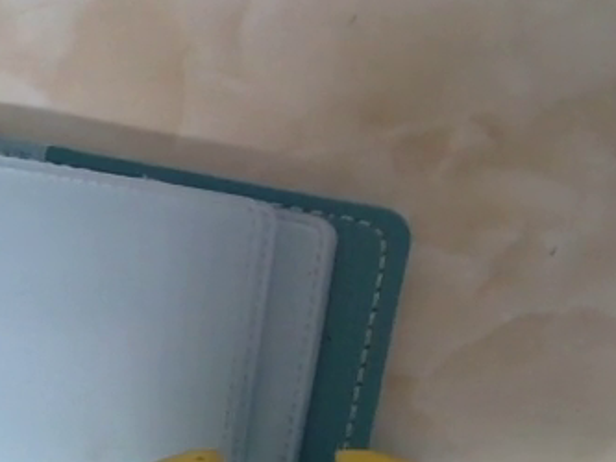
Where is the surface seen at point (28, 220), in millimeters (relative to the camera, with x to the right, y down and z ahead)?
(-46, -2, 118)

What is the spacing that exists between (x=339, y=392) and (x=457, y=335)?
0.071 feet

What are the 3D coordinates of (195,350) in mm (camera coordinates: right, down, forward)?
(-19, 20, 120)

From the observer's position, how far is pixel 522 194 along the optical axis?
11.8cm

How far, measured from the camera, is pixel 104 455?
0.122m

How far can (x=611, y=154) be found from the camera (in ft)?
0.385

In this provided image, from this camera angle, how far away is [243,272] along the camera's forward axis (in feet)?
0.391

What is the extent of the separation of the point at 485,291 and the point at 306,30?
0.167 ft

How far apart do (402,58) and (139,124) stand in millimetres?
43

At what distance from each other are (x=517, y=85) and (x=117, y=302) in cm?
7.3

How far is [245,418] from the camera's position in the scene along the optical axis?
121 millimetres

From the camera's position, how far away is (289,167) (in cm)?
11.7

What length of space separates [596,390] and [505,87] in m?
0.052

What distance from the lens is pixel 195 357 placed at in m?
0.120

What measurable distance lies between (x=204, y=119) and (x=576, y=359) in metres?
0.072

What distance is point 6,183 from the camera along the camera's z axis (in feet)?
0.386

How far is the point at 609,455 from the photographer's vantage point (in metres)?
0.122

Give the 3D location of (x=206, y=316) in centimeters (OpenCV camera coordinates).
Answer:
(-1.7, 1.4, 12.0)
